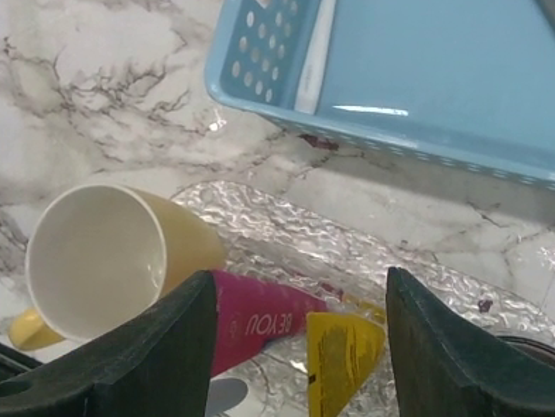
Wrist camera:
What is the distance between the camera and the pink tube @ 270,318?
25.6 centimetres
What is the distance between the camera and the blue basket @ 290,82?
36.8 centimetres
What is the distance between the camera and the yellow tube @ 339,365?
21.6 centimetres
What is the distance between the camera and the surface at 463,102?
33.3 centimetres
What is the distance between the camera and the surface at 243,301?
23.1 centimetres
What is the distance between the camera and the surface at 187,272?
29.0 centimetres
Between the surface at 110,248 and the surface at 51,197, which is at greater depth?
The surface at 51,197
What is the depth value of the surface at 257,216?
36.9 centimetres
